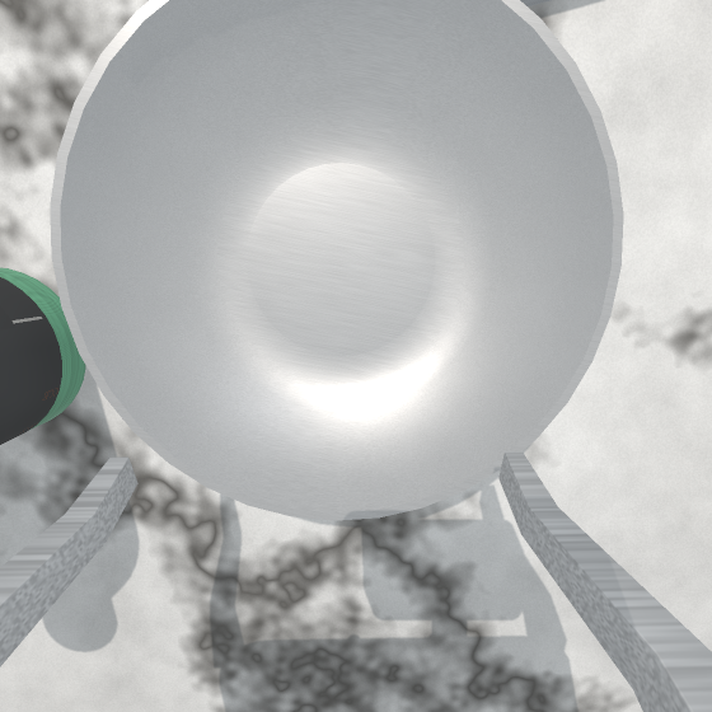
Camera view: the point at <471, 80> left or right of the gripper?
Right
What lateral offset separates the point at <22, 239> from the gripper's fingertips, in inches?
Left: 4.6 in
Compute the x-y correction (gripper frame, no approach) needed to point the gripper at the bowl @ <336, 243>. Measure in inches.
Right: 0.2 in, then up: 1.7 in
What translation, sideways and vertical only, points the jaws at the point at <501, 680>, in inches?
Right: 3.1 in, then down: 5.9 in
How far forward is the bowl @ <336, 243>, measured from the fingertips along where the gripper points, in inches?
2.9 in
Along the approach direction, how far is the point at <501, 680> past the fingertips, in inches?
0.4 in
